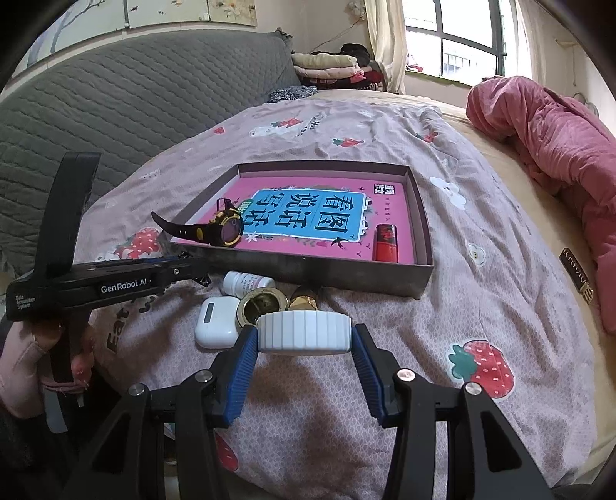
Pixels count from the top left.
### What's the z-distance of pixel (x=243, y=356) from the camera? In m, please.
Around 0.089 metres.

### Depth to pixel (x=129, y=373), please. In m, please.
Approximately 0.174 metres.

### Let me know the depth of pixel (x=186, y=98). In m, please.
That's 0.682 metres.

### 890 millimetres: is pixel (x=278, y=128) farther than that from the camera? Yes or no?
no

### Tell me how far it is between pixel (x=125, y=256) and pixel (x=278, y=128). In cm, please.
My estimate is 56.2 centimetres.

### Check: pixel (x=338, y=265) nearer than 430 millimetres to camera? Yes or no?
yes

